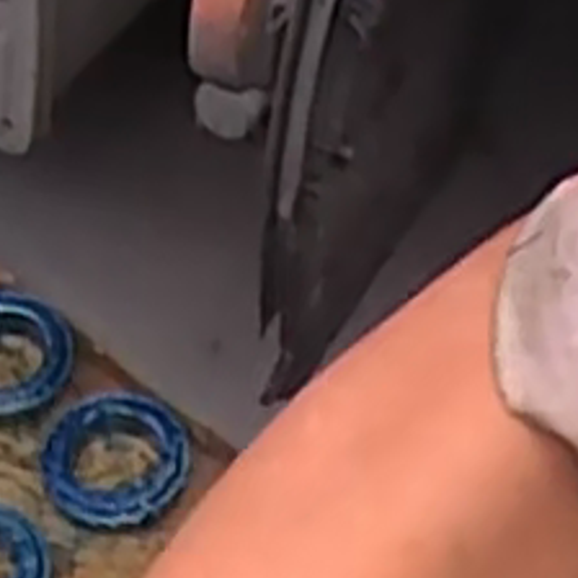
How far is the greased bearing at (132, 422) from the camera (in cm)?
156.4
